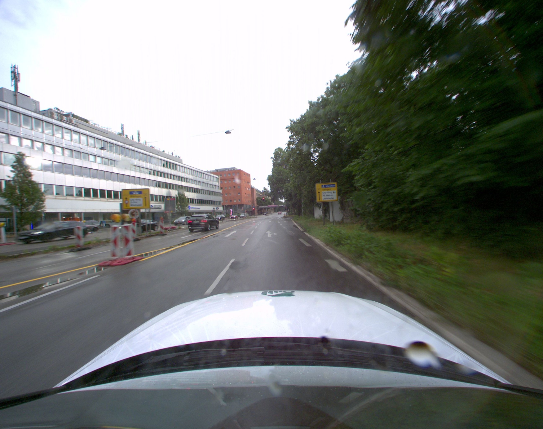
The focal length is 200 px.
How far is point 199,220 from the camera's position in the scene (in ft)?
59.5

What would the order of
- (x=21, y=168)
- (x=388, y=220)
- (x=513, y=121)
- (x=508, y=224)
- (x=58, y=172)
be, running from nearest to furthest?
1. (x=513, y=121)
2. (x=508, y=224)
3. (x=388, y=220)
4. (x=21, y=168)
5. (x=58, y=172)

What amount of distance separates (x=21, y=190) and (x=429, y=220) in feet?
133

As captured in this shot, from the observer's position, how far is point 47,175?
97.9 ft

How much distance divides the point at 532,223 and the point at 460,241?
2.19m

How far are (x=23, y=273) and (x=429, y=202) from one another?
1231 centimetres

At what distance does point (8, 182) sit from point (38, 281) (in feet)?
134

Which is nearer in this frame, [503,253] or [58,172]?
[503,253]

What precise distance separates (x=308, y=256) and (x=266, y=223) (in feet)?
73.7

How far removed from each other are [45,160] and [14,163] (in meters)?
3.65

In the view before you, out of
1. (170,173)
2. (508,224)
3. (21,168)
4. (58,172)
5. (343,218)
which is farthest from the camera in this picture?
(170,173)

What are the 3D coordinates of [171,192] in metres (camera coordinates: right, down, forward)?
(-28.00, -5.65, 55.04)

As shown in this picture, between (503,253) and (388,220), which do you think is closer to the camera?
(503,253)

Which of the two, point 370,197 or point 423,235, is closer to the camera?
point 423,235

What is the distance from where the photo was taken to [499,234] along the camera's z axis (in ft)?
17.2

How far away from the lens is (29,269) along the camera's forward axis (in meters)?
6.46

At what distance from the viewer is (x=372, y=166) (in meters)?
7.71

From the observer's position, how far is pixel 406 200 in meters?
9.53

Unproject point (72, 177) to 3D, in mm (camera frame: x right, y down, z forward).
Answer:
(-32845, -5747, 32918)

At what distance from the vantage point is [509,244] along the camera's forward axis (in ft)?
15.1

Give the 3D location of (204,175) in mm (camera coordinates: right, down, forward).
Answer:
(-27255, -14480, 77872)

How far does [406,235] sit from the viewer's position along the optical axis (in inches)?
356

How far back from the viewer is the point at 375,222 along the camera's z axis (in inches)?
445
